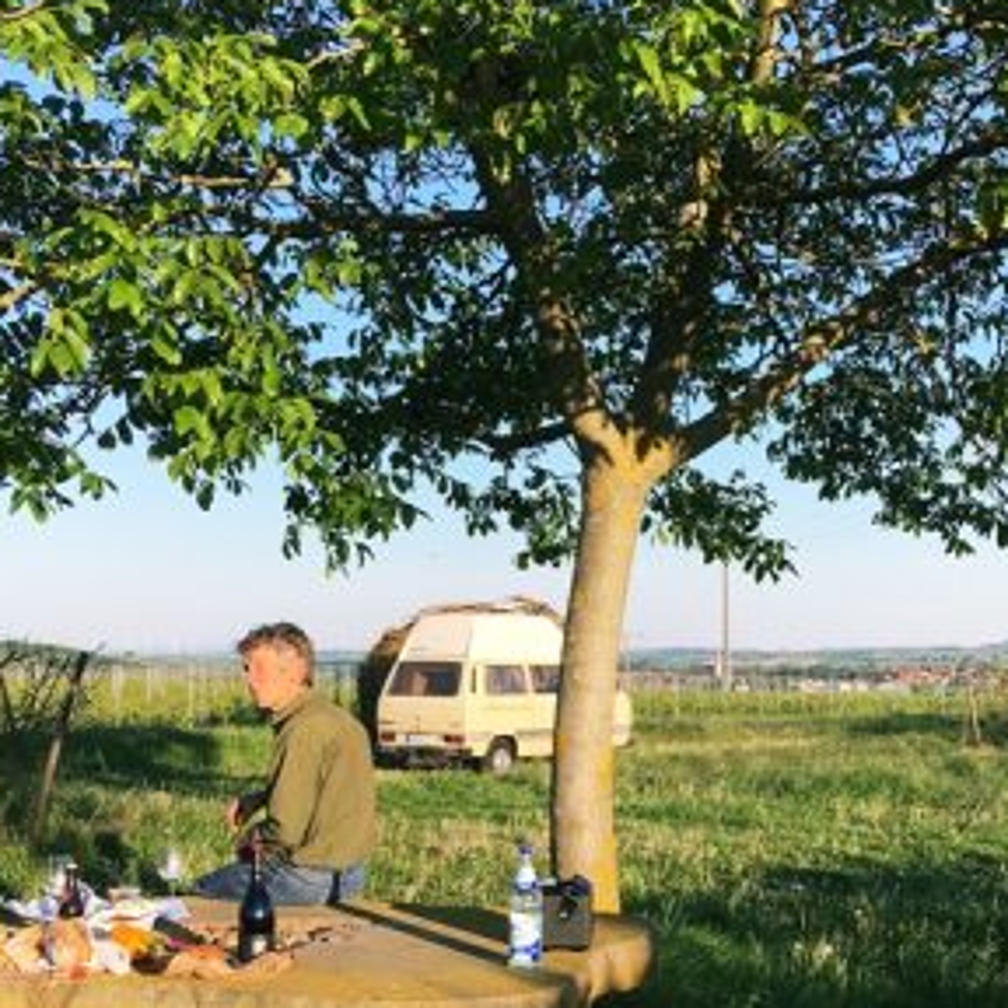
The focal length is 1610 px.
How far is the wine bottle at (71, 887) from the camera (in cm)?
534.6
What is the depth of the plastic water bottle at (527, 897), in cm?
505.5
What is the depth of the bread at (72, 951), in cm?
479.3
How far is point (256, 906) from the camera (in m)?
5.000
